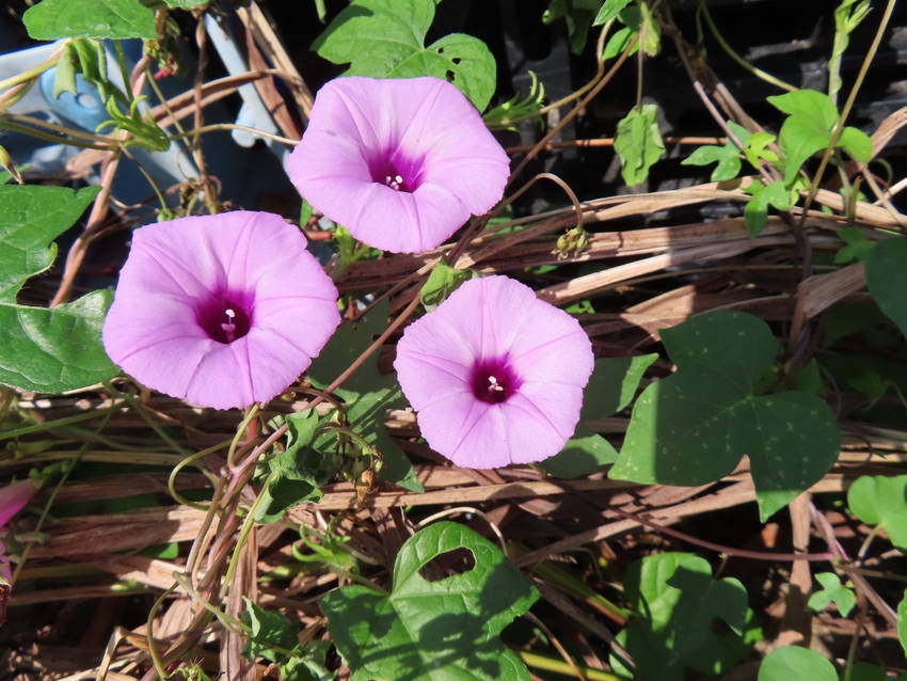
- Euclidean the leaf hole at [448, 565]–pixel [782, 539]: 9.0 cm
- sensor-to-leaf hole at [448, 565] distance: 22.0 cm
- the pink morning glory flower at [220, 307] z distance from camera: 18.9 cm
- d(the purple flower center at [395, 171], the large green leaf at [726, 416]): 7.8 cm
- pixel [289, 0] camera range: 25.8 cm
- measured depth of the large green leaf at [726, 416]: 20.4 cm
- deeper of pixel [69, 22] and pixel [780, 27]: Pixel [780, 27]
